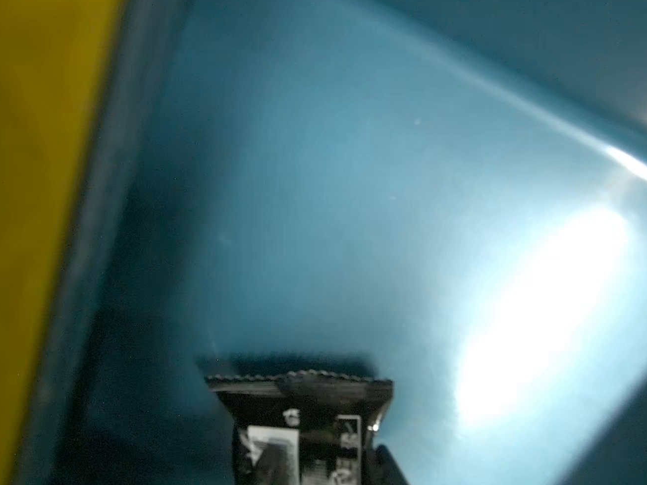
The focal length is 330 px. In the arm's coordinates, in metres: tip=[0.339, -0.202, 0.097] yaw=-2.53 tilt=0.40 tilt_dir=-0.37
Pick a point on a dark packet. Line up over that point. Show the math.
Dark packet: at (314, 412)
Spot straight below the gripper: (323, 458)
Error right in the image ≈ -0.003 m
Error up in the image ≈ 0.013 m
Image right, in the arm's axes = (cos(yaw), sin(yaw)) = (cos(-2.53), sin(-2.53)) = (-0.819, -0.574)
Image up, in the arm's axes = (-sin(yaw), cos(yaw)) = (0.574, -0.819)
Move = error right * image right + error up * image up = -0.003 * (-0.819, -0.574) + 0.013 * (0.574, -0.819) = (0.010, -0.009) m
Target = tip + move = (0.339, -0.202) + (0.010, -0.009) = (0.349, -0.211) m
Distance to move = sqrt(0.010^2 + (-0.009)^2) = 0.013 m
Lined up already (within 0.02 m)? 0.013 < 0.02, so yes
